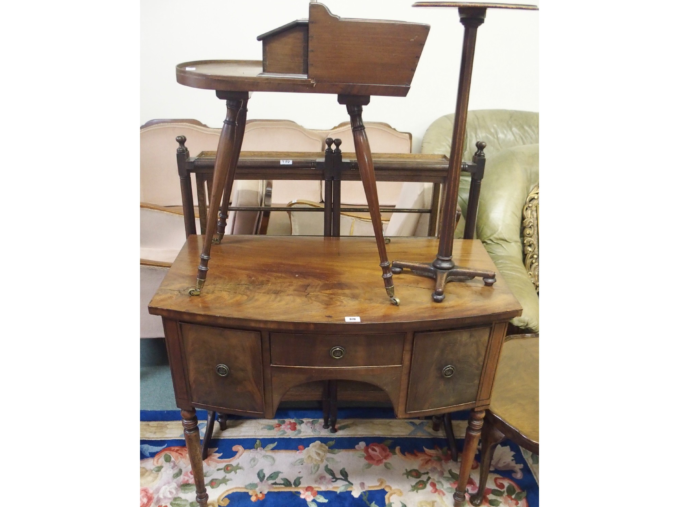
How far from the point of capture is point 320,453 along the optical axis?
6.31 feet

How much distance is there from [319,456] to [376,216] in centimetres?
110

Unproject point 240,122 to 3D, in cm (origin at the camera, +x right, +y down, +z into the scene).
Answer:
(-28, -38, 141)

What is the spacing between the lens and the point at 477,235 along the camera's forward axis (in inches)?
96.7

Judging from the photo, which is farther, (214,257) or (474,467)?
(474,467)

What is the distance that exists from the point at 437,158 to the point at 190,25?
6.79 feet

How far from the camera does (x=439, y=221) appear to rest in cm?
190

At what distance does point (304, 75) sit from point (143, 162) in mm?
2350

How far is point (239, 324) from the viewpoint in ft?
4.19

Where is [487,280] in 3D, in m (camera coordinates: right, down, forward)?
(0.45, 0.08, 1.45)

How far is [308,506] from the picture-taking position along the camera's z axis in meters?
1.71

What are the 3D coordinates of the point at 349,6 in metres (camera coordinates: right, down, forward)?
(0.07, -1.52, 2.99)

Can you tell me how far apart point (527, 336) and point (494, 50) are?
2.06 m

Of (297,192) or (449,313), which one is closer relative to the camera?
(449,313)

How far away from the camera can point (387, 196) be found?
10.5 ft

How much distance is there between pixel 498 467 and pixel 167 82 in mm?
2916

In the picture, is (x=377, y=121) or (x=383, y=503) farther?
(x=377, y=121)

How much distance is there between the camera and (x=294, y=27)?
1.09 m

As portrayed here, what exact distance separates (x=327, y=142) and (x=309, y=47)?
61 cm

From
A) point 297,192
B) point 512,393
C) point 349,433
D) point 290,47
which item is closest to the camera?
point 290,47

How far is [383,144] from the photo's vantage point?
3.19m

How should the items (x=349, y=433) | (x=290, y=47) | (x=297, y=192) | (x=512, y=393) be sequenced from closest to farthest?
(x=290, y=47) < (x=512, y=393) < (x=349, y=433) < (x=297, y=192)

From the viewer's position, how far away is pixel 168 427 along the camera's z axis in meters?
2.02
